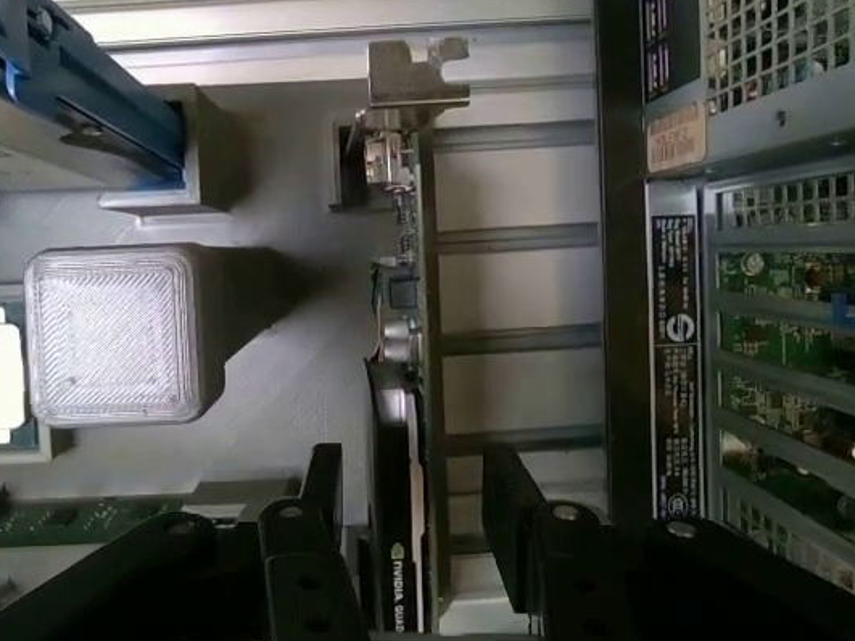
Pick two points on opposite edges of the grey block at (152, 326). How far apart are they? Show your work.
True span ~ 2.8 cm
Edge pixels: (150, 246), (156, 424)
Span in the image = sqrt((156 - 150)**2 + (424 - 246)**2) = 178 px
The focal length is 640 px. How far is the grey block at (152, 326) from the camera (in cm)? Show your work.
Depth = focal length * true span / span in the image = 640 * 2.8 / 178 = 10.1 cm
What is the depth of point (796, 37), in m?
0.145
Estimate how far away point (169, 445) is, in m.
0.240
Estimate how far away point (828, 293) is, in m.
0.222
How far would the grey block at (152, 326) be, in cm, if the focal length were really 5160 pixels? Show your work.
Depth = focal length * true span / span in the image = 5160 * 2.8 / 178 = 81.2 cm
